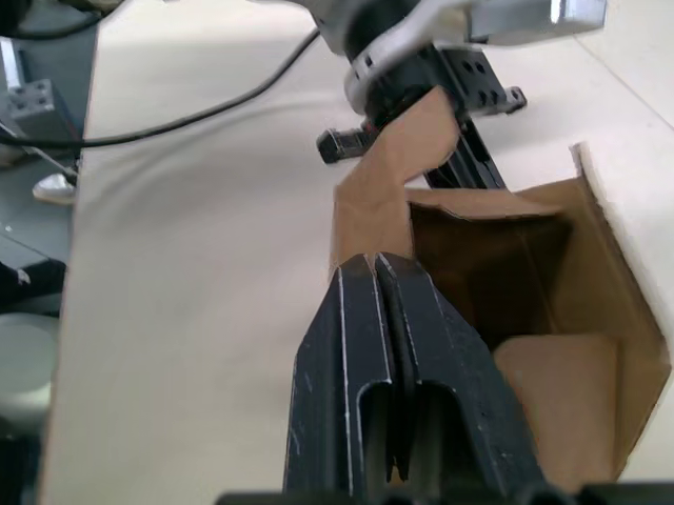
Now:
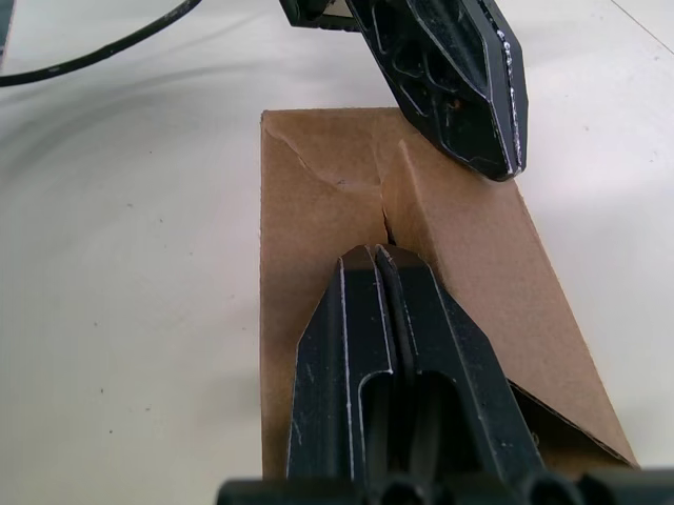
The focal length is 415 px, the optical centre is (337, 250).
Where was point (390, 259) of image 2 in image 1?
on the gripper
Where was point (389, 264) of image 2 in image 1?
on the gripper
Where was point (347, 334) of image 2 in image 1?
on the gripper
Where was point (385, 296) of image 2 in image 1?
on the gripper
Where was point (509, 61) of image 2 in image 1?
moved
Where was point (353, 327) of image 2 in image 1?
on the gripper
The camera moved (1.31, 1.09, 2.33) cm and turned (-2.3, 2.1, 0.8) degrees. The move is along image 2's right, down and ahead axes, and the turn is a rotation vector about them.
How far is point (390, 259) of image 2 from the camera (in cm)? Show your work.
Same point in image 1: it moves with the camera, so can't triangulate
Estimated depth ≈ 8.4 cm
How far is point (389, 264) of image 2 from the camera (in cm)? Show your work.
Same point in image 1: it moves with the camera, so can't triangulate
Estimated depth ≈ 8.1 cm
